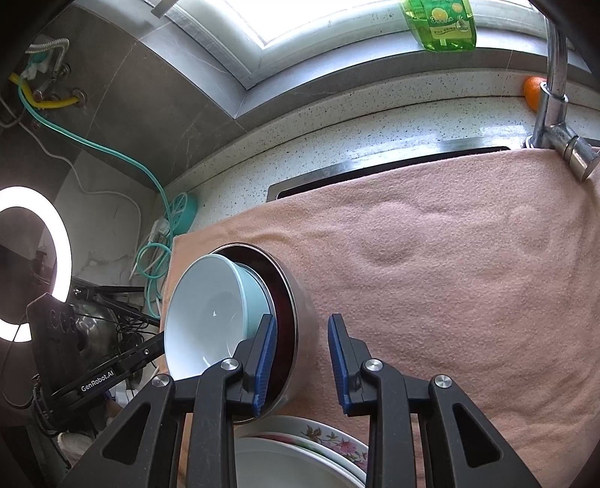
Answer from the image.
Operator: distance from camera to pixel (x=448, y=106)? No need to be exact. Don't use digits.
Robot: Twenty-three centimetres.
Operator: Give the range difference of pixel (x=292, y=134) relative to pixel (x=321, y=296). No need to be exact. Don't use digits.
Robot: Fifteen centimetres.
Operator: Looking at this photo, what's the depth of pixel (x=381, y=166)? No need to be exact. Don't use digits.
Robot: Twenty-six centimetres.
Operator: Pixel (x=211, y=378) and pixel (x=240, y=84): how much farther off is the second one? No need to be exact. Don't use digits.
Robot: Twenty-eight centimetres.
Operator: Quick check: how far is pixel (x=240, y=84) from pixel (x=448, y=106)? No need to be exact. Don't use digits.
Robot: Thirty-eight centimetres.
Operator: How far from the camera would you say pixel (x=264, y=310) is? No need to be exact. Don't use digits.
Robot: Fourteen centimetres.
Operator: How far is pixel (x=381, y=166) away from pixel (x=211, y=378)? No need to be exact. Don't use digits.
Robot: Twenty-eight centimetres.
